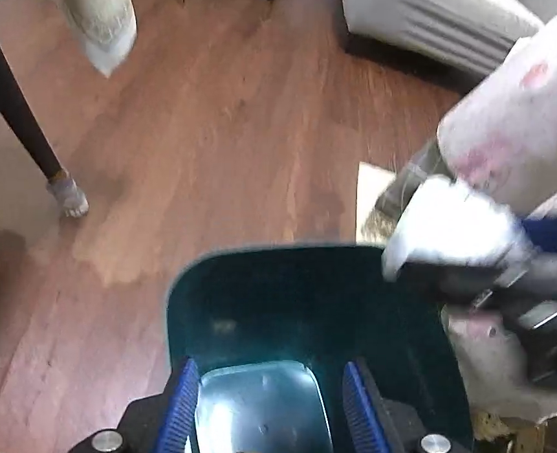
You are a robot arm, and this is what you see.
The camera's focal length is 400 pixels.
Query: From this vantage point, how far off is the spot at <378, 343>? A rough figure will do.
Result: 0.40 metres
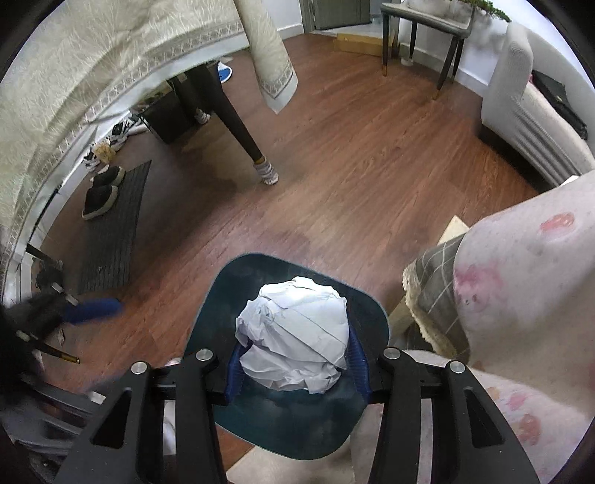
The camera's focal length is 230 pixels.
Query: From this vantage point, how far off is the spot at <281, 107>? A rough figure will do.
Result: 0.35 metres
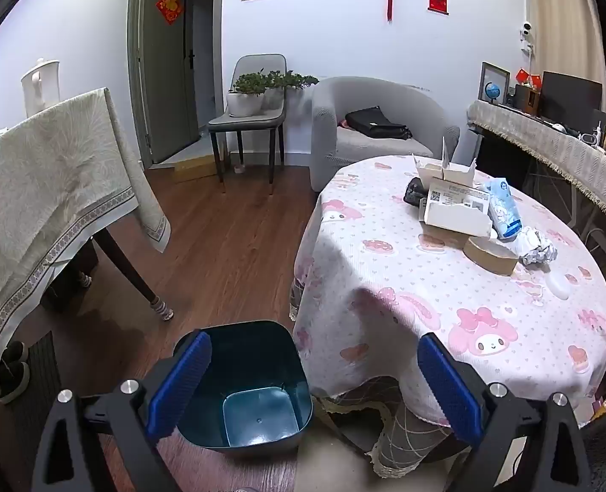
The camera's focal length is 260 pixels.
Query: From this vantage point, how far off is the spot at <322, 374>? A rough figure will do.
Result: 0.28 metres
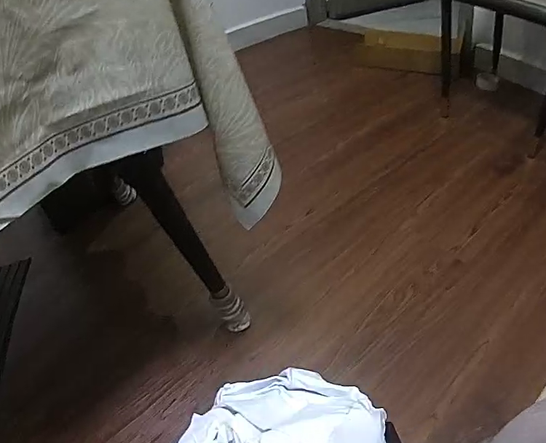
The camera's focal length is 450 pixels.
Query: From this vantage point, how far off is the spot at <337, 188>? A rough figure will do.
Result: 1.05 metres
